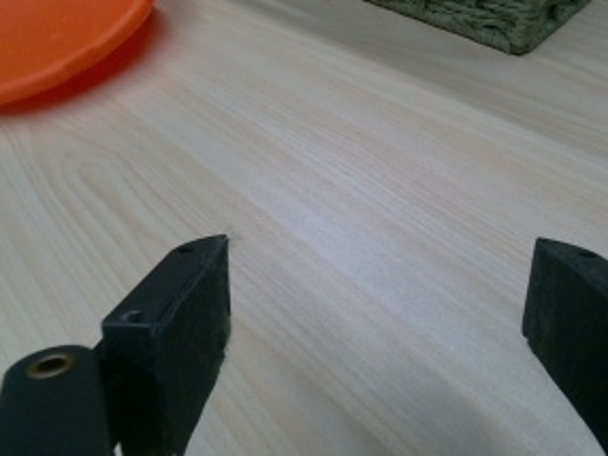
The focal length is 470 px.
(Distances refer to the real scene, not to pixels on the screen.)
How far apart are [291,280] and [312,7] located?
186mm

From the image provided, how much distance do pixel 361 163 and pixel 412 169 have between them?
0.82 inches

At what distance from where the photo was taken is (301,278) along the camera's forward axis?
15.9cm

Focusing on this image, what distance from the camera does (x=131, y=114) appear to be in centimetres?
23.4

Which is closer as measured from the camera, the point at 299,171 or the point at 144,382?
the point at 144,382

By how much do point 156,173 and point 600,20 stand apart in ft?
0.747

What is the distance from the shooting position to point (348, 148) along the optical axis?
0.195 m

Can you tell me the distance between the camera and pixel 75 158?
220 mm

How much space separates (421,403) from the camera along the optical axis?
0.418 feet

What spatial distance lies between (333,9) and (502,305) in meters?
0.202

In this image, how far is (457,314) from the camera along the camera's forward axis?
14.1 centimetres

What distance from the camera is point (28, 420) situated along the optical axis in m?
0.055

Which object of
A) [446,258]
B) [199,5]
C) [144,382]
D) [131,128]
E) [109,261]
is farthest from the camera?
[199,5]

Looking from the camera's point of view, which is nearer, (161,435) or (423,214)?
(161,435)

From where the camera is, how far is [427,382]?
13.1 centimetres

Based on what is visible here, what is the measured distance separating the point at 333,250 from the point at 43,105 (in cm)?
18.6

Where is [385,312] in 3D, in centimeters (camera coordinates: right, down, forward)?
(2.6, 2.7, 14.6)

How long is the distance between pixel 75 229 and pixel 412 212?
0.438ft

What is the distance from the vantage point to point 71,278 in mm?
176

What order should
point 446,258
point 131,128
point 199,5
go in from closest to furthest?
point 446,258
point 131,128
point 199,5

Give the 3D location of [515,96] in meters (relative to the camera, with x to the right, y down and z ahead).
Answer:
(0.093, -0.058, 0.198)

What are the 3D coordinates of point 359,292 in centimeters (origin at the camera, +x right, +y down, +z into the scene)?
(1.9, 2.1, 15.2)

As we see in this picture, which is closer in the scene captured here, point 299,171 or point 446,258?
point 446,258
